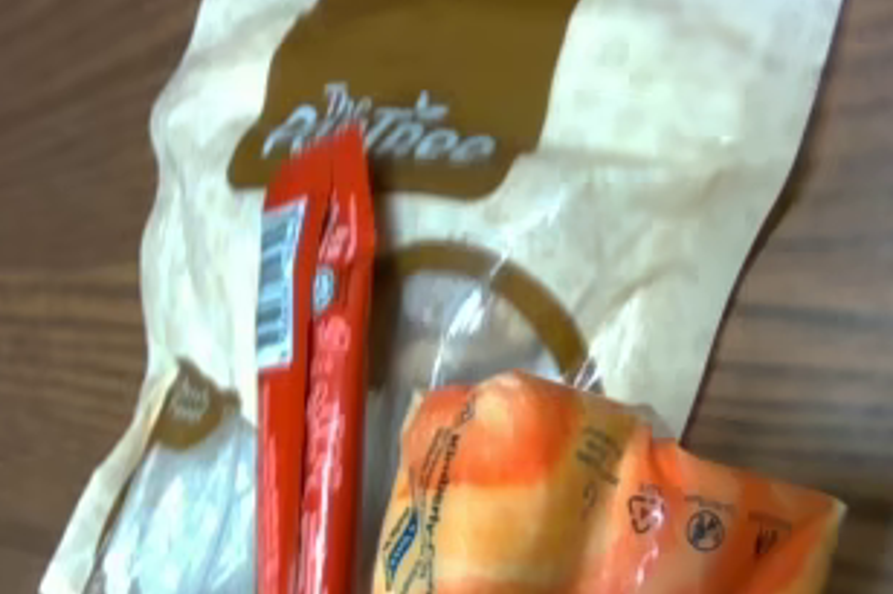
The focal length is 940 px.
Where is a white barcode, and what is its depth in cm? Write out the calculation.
Position in the image: (282, 221)
Endpoints: (272, 367), (283, 208)
Size in pixels = sqrt((283 - 272)^2 + (367 - 208)^2) = 159 px
True size ≈ 3.1 cm
Depth = focal length * true size / size in pixels = 940 * 3.1 / 159 = 18.3 cm
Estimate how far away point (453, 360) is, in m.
0.162
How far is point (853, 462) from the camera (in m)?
0.155
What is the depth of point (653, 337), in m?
0.161
